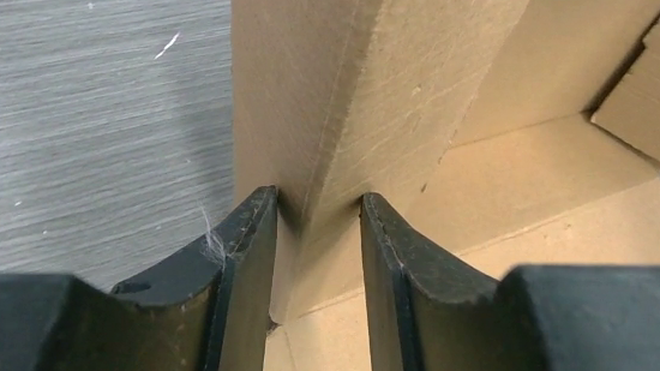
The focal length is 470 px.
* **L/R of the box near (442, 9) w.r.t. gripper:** right
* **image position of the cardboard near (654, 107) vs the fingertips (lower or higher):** higher
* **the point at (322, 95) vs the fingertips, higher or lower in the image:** higher
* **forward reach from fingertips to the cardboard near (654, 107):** 11.2 centimeters
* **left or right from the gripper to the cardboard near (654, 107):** right
